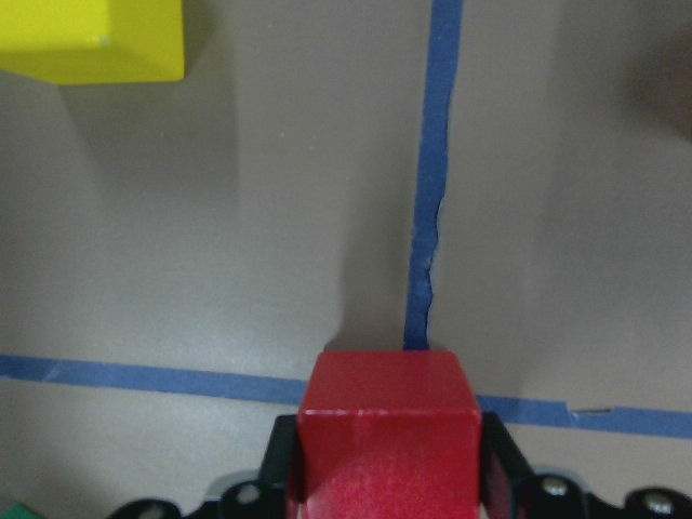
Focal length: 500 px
From the viewpoint of this photo, point (242, 370) is 18.6 centimeters away.
The 3D distance between point (597, 438) and point (506, 287) comes to 6.5 centimeters.
Point (356, 371) sits 15.9 centimeters from the camera.
The Euclidean distance from point (375, 211) to point (242, 370) measures 7.7 centimeters.
The depth at point (66, 434) is 19.7 centimeters.
The z-distance from the camera to point (597, 438) is 17.8 centimeters.
The distance from the camera to point (370, 261) is 17.6 centimeters.
In this image, the depth of point (506, 287) is roughly 17.3 centimeters.
